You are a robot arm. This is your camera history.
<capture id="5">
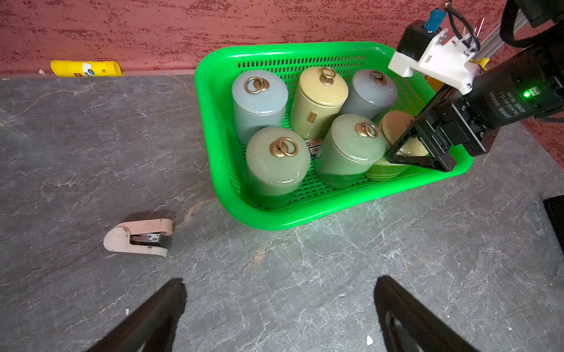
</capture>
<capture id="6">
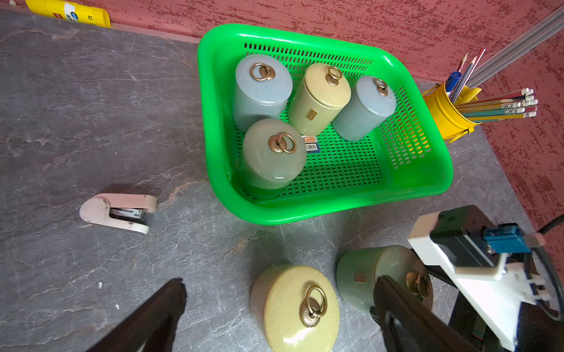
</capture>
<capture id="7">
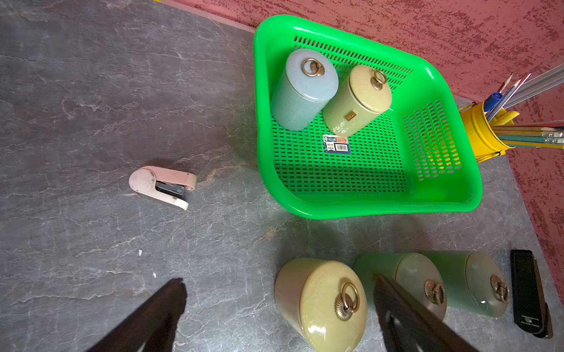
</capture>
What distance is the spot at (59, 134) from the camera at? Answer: Roughly 0.232 meters.
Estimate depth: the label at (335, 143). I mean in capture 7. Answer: Roughly 0.365 meters.
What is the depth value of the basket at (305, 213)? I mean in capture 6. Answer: Roughly 0.211 meters.
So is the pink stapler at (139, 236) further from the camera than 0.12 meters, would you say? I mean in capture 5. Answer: Yes.
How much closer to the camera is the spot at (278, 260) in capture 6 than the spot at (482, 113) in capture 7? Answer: 0.077 meters.
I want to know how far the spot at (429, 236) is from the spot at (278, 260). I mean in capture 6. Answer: Roughly 0.189 meters.
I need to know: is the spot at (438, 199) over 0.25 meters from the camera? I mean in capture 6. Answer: Yes.
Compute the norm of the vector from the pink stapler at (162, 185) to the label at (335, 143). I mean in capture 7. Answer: Roughly 0.283 meters.
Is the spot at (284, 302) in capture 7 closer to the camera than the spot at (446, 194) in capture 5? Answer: Yes.
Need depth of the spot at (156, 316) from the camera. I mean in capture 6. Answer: Roughly 0.074 meters.
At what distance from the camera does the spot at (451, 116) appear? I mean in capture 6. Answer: Roughly 0.358 meters.
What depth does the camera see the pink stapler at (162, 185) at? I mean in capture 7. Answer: Roughly 0.234 meters.
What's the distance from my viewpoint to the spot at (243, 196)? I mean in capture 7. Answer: Roughly 0.285 meters.
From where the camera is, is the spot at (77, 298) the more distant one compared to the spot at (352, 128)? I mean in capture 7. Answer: No.
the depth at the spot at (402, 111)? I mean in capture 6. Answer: Roughly 0.376 meters.
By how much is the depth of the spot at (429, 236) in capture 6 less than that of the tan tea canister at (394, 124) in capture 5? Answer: 0.139 meters.
